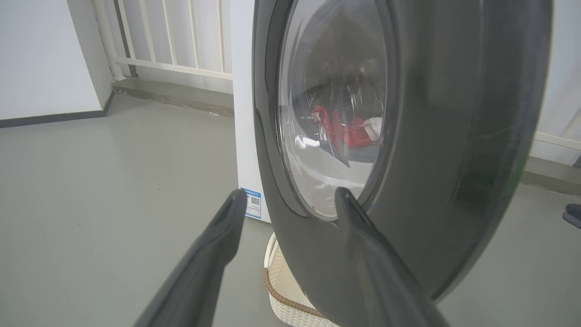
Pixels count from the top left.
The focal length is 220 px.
Query: Depth-wise, which is further back, the spot at 101,122 or the spot at 247,170?
(A) the spot at 247,170 (B) the spot at 101,122
Result: B
Query: Can you measure the spot at 46,284 to the spot at 75,102?
(A) 1184 millimeters (B) 575 millimeters
Result: A
Query: Measured from the camera, is the spot at 75,102 farther than the spot at 46,284?
(A) Yes (B) No
Result: A
Query: Please determine whether the spot at 93,161 is closer to the camera than the spot at 54,108.
(A) No (B) Yes
Result: B
Query: From where this photo was taken, how far away is the spot at 140,107?
(A) 1490 millimeters (B) 733 millimeters
Result: A
Query: Tell me the distance between the spot at 93,161 and the spot at 140,107.
(A) 388 millimeters (B) 700 millimeters
Result: B
